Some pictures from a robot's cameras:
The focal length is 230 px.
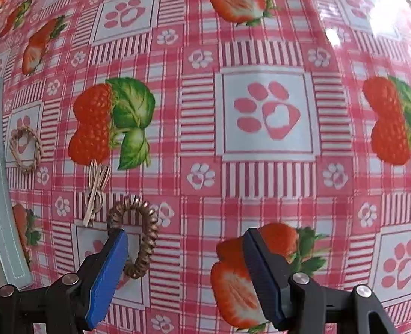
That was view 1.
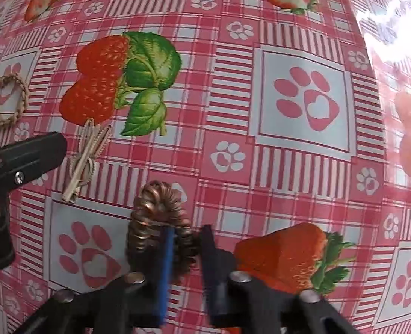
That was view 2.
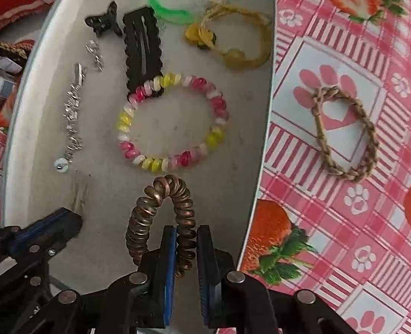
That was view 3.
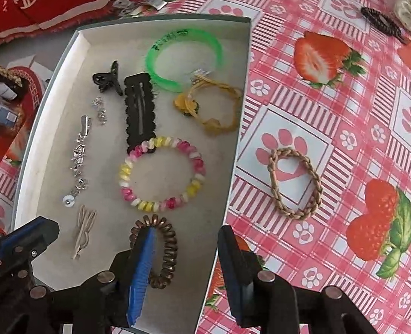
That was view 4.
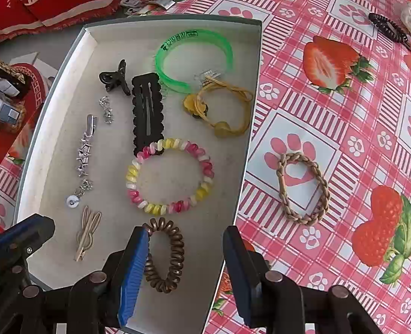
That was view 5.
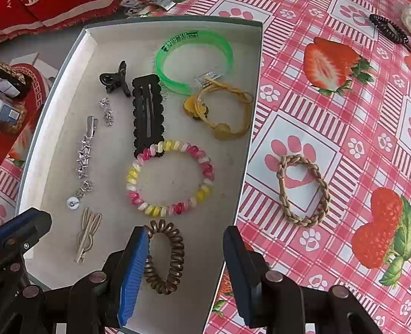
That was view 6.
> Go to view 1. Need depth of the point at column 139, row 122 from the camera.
6.8 inches
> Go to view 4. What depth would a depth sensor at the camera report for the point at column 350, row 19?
8.3 inches
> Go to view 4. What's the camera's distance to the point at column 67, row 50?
8.4 inches
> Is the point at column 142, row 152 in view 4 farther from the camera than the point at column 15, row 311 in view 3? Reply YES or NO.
YES
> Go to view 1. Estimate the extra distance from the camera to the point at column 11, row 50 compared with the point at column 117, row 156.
2.1 inches
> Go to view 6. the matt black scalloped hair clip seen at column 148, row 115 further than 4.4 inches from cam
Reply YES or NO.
YES
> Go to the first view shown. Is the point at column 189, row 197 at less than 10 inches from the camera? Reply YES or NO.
YES
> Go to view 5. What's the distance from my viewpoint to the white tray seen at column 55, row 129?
8.6 inches
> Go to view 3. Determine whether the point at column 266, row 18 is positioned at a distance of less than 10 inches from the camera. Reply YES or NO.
YES
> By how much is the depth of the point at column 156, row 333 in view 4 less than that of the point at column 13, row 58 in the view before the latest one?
34.9 inches
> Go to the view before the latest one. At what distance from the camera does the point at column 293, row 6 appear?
8.9 inches
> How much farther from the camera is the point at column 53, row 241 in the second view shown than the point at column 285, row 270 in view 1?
1.9 inches
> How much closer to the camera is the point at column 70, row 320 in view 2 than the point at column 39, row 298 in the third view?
1.2 inches
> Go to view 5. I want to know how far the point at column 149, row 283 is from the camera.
6.9 inches
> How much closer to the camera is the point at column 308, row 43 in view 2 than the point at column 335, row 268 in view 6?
0.8 inches
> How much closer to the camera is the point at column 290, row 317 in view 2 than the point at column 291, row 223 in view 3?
2.7 inches
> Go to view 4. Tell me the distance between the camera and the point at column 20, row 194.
7.3 inches
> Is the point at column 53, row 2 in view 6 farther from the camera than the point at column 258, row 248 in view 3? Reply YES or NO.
YES
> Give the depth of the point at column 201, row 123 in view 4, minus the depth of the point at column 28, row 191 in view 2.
2.6 inches
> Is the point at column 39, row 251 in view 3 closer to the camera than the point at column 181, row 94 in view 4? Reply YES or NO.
YES
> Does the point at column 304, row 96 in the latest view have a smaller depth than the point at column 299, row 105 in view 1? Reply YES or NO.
NO
